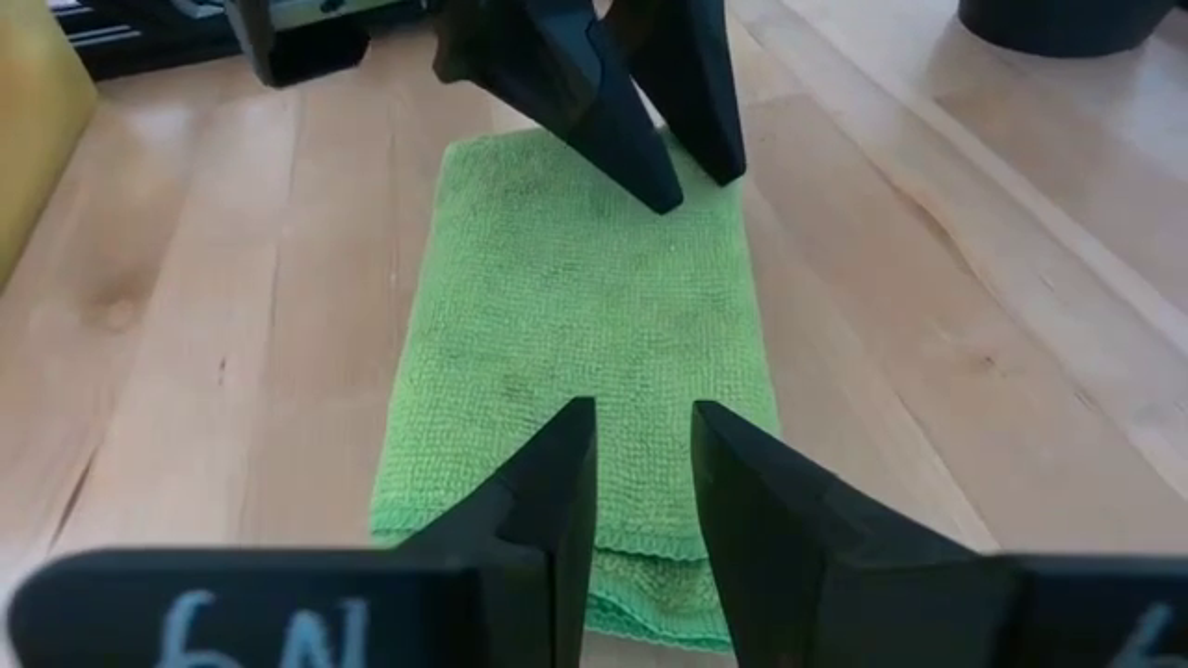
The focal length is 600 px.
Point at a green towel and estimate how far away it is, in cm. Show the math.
Position in the image: (587, 295)
Edge pixels: (406, 340), (776, 421)
Span in the image = √((776 - 406)² + (421 - 340)²) = 379 px
Actual span ≈ 10.0 cm
Depth = focal length × actual span / span in the image = 600 × 10.0 / 379 = 15.8 cm
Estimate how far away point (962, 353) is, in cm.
17.7
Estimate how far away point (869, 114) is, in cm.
25.6
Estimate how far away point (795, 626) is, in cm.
6.5
